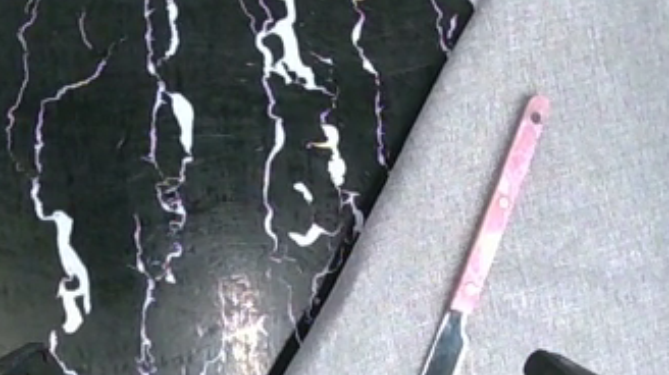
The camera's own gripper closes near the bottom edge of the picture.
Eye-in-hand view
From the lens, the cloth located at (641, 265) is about 425 mm away.
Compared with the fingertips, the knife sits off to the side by 67 mm right.
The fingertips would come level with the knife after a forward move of 133 mm.
